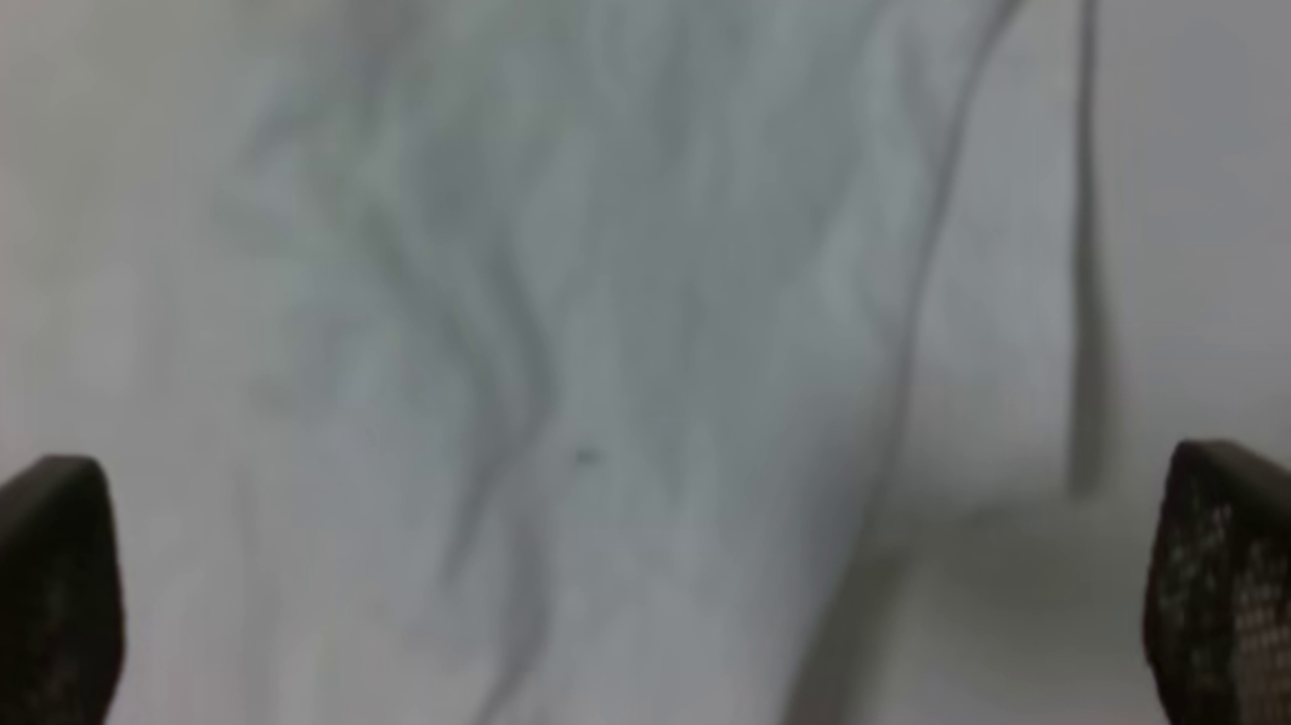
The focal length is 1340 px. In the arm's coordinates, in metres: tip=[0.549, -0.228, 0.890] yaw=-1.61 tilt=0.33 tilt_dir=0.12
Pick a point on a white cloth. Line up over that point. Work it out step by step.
White cloth: at (585, 34)
Going straight down, the gripper lands at: (637, 318)
Gap right in the picture ≈ -0.010 m
Gap up in the picture ≈ 0.058 m
Picture right, in the arm's axes = (cos(yaw), sin(yaw)) = (cos(-1.61), sin(-1.61)) = (-0.039, -0.999)
Picture up, in the arm's axes = (-sin(yaw), cos(yaw)) = (0.999, -0.039)
Move = gap right · picture right + gap up · picture up = -0.010 · (-0.039, -0.999) + 0.058 · (0.999, -0.039) = (0.058, 0.008) m
Target = tip + move = (0.549, -0.228) + (0.058, 0.008) = (0.607, -0.220) m
Length of the move = √(0.058² + 0.008²) = 0.059 m
Already lined up (within 0.02 m)? 0.059 ≥ 0.02, so no
